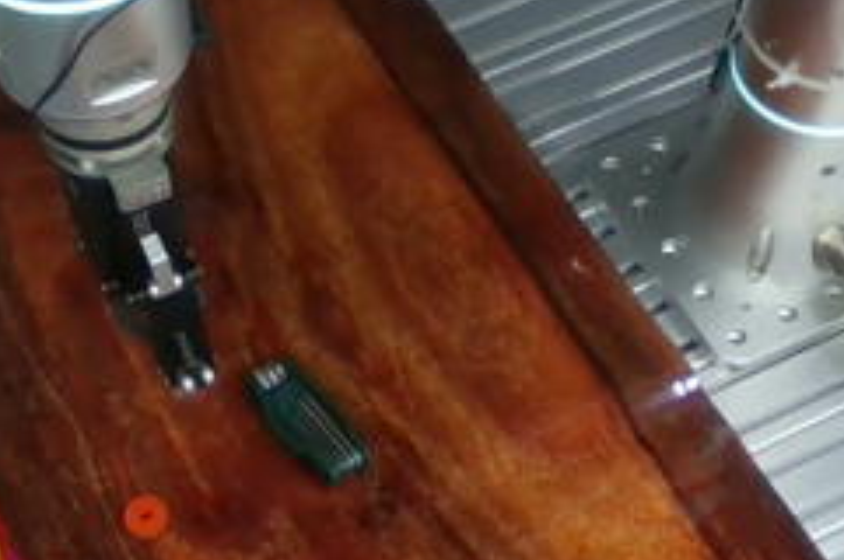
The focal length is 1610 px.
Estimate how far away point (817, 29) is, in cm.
101.1
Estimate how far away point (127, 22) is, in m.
0.706
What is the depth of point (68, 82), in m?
0.722
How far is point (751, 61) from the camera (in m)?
1.078
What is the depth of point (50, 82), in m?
0.723
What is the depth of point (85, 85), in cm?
72.5
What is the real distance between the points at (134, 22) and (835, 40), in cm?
49.9
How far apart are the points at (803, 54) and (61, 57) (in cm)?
52.6
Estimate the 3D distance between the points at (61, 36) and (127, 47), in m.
0.031
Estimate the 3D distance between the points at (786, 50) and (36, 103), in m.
0.522
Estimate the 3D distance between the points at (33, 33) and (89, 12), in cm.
3.1
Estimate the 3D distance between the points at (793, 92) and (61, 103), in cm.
53.2
